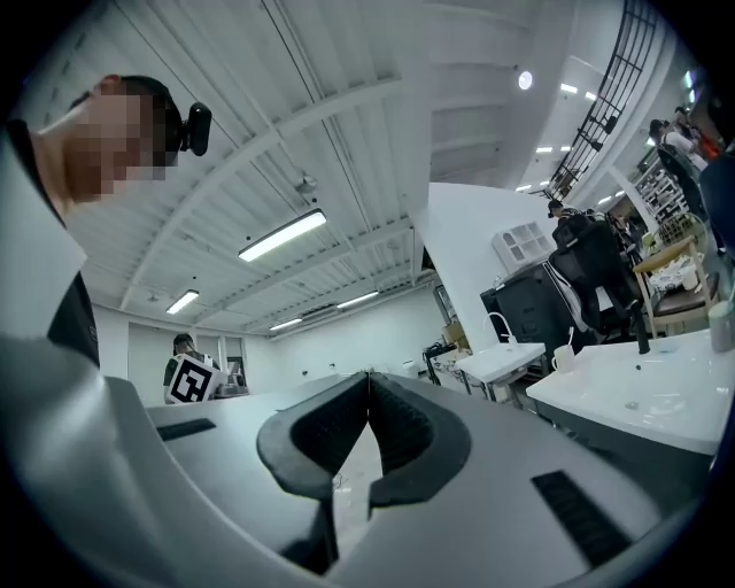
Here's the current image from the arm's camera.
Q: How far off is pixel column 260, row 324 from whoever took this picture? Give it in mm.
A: About 4560 mm from the camera.
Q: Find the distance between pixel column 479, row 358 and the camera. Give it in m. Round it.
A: I'd estimate 1.31 m.
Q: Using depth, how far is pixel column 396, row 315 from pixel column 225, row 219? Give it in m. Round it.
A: Looks like 4.63 m.
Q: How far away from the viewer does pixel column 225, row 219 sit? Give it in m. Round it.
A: Close to 1.61 m.
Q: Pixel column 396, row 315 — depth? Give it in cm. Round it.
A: Pixel column 396, row 315 sits about 516 cm away.
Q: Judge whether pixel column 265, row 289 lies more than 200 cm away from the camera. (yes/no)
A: yes
